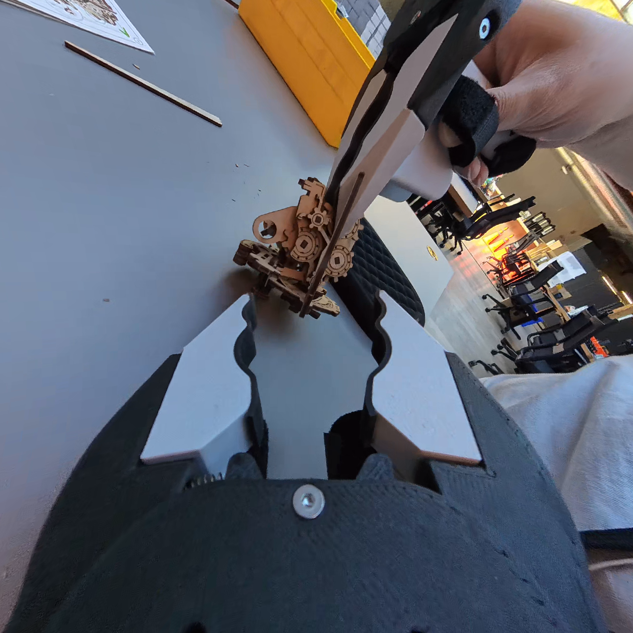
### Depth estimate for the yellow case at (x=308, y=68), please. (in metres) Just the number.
0.391

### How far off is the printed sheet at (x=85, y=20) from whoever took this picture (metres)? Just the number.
0.192

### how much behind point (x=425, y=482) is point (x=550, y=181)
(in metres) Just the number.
4.804

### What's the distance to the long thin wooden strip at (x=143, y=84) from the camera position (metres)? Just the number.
0.200

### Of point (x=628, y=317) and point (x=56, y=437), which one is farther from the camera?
point (x=628, y=317)

